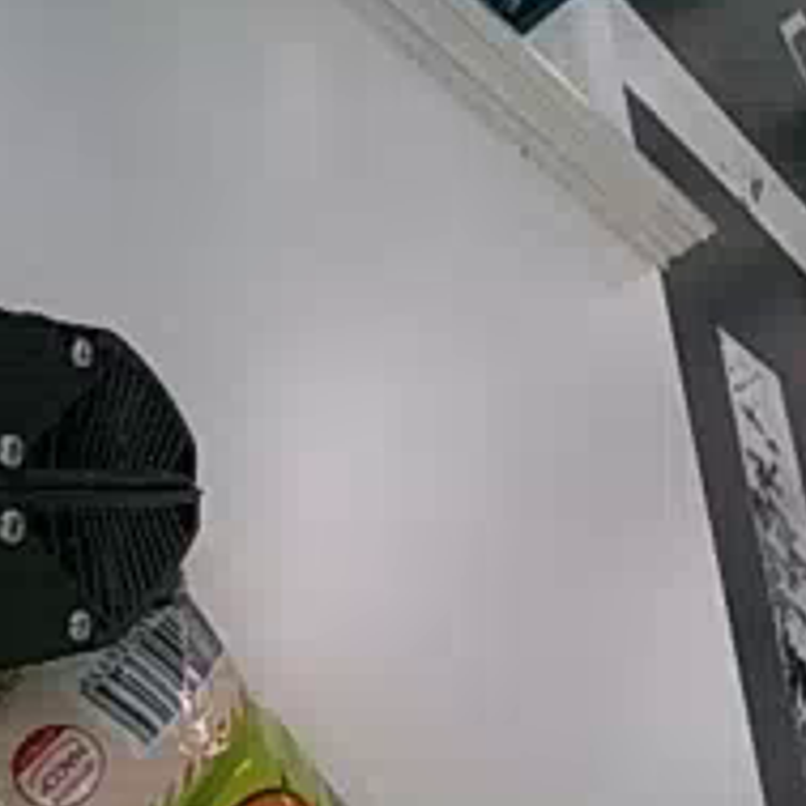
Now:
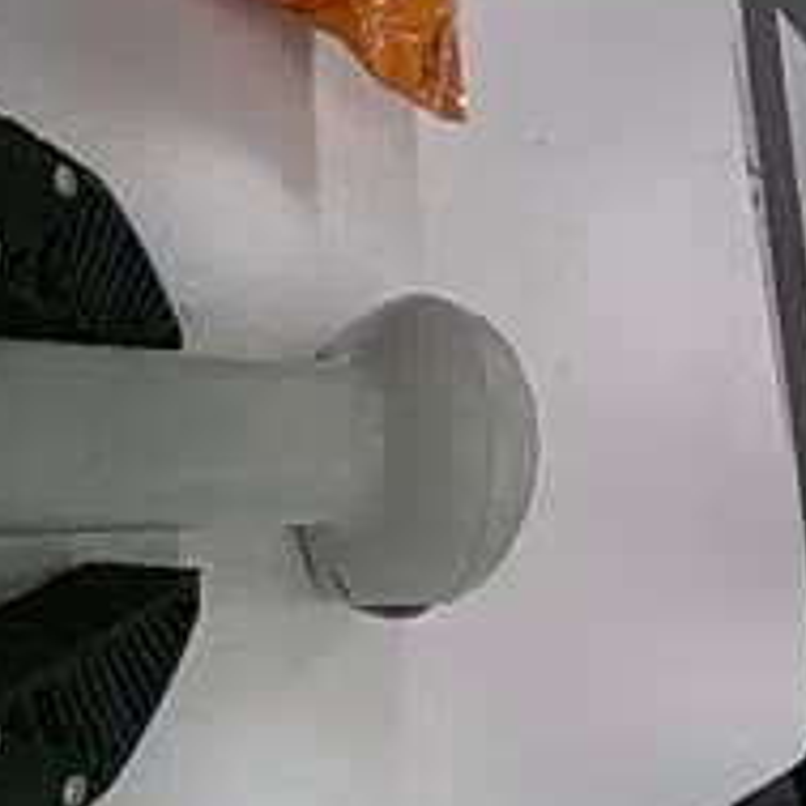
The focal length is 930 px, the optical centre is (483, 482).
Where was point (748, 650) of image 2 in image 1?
out of view
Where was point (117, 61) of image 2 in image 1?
out of view
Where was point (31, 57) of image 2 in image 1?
out of view
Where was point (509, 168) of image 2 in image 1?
out of view
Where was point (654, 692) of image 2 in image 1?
out of view
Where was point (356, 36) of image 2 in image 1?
out of view
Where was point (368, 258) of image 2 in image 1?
out of view
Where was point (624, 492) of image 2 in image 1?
out of view
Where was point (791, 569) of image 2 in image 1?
out of view
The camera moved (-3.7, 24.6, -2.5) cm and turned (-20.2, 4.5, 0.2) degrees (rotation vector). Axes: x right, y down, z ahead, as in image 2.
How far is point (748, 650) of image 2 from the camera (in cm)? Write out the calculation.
Same point in image 1: out of view, so can't triangulate
Depth by eye ≈ 43.2 cm
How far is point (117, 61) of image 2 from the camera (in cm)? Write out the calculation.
Same point in image 1: out of view, so can't triangulate
Depth by eye ≈ 21.4 cm
